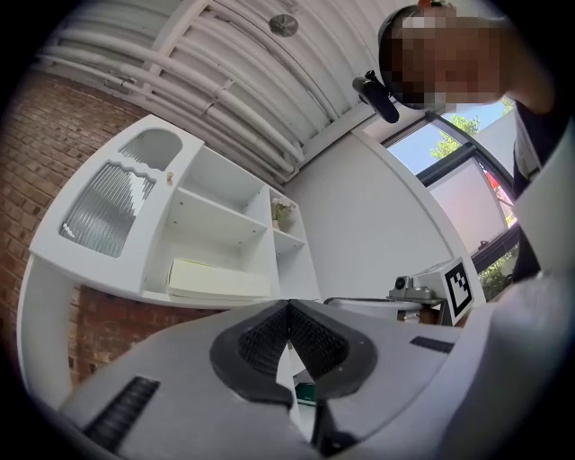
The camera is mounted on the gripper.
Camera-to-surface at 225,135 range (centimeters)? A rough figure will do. Roughly 104 centimeters
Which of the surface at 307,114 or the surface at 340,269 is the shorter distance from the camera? The surface at 340,269
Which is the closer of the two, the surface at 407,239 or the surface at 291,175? The surface at 407,239
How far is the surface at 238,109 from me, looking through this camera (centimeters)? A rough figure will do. Roughly 86 centimeters
